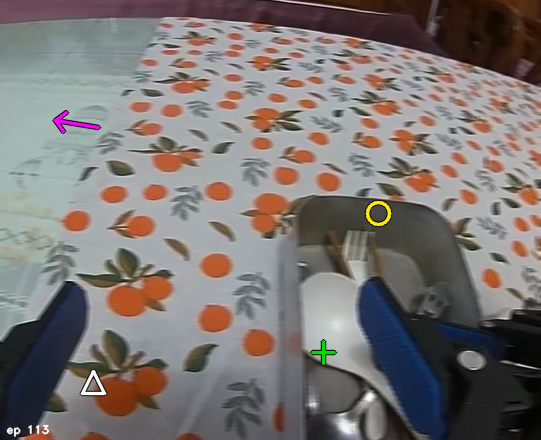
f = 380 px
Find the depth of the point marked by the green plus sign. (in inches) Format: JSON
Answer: {"result_in": 8.6}
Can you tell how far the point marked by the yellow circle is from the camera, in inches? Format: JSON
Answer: {"result_in": 10.6}
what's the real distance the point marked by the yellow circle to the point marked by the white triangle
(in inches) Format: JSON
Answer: {"result_in": 8.8}
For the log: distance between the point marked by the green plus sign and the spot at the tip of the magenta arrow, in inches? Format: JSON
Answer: {"result_in": 13.9}
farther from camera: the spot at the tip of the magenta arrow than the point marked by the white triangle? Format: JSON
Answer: {"result": true}
